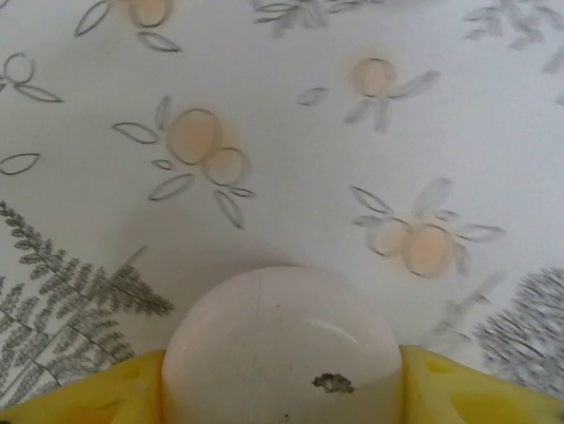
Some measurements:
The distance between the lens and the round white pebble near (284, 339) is 3 inches.
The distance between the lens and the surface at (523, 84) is 4 inches.
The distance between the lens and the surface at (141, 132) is 4 inches.
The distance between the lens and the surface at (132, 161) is 4 inches.
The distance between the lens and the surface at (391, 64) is 4 inches.
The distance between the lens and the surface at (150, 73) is 4 inches.
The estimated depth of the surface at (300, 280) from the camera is 3 inches.
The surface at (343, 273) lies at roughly 4 inches from the camera.
